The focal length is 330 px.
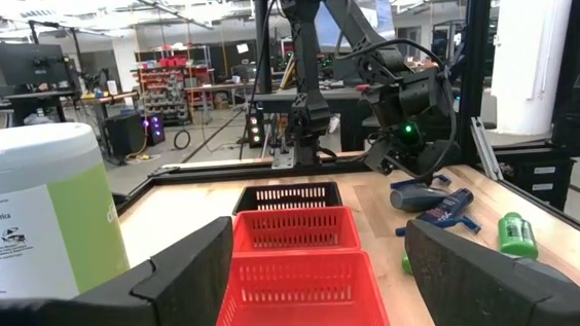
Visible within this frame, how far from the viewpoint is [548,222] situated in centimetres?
52.1

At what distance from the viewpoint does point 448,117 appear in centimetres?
52.7

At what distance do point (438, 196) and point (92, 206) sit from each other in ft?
1.743

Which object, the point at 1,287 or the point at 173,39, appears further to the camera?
the point at 173,39

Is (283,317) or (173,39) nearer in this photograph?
(283,317)

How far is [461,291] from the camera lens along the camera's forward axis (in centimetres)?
7.7

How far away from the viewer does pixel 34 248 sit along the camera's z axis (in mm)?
222

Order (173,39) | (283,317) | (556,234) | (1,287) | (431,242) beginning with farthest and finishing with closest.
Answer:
1. (173,39)
2. (556,234)
3. (283,317)
4. (1,287)
5. (431,242)

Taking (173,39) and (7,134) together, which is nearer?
(7,134)

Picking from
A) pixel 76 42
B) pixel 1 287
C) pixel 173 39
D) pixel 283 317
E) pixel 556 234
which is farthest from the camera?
pixel 173 39

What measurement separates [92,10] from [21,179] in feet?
16.776

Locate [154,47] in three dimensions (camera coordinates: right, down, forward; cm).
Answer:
(-184.7, -156.9, 457.0)

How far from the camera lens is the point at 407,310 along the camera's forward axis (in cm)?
37.3

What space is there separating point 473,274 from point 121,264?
0.294 metres

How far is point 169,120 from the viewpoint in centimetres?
461.9

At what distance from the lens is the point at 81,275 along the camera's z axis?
249 millimetres

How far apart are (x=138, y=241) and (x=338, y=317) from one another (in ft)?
1.271

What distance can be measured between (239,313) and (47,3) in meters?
5.302

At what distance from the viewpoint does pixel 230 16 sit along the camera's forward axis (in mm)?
4538

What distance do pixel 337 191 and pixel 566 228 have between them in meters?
0.358

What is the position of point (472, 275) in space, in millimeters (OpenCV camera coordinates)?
(41, 25, 73)

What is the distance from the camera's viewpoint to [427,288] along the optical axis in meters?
0.092

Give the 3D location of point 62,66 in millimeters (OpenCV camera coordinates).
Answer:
(-2491, -1055, 3635)
